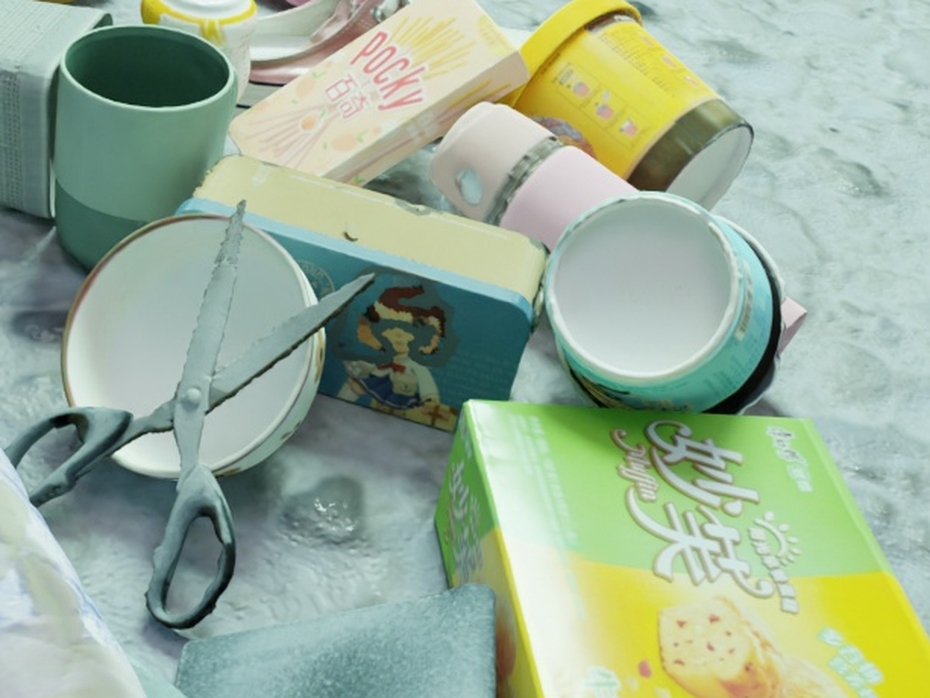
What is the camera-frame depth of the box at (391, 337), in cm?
64.9
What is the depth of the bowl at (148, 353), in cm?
59.9
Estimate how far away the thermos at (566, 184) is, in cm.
71.7
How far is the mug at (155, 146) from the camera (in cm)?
70.0
